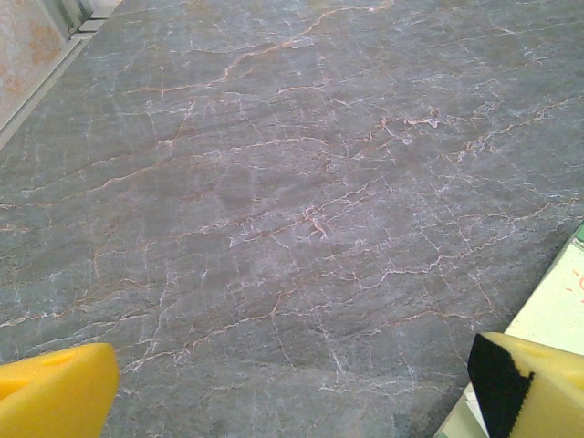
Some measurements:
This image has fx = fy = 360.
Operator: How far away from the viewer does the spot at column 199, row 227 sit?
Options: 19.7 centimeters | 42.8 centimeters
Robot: 19.7 centimeters
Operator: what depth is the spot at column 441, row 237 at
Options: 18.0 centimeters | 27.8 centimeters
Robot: 18.0 centimeters
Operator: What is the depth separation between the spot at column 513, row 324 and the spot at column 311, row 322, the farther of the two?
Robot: 2.5 centimeters
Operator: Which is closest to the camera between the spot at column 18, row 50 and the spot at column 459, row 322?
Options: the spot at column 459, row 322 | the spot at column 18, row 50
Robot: the spot at column 459, row 322
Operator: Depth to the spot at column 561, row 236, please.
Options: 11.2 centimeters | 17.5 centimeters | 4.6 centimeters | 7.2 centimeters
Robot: 17.5 centimeters
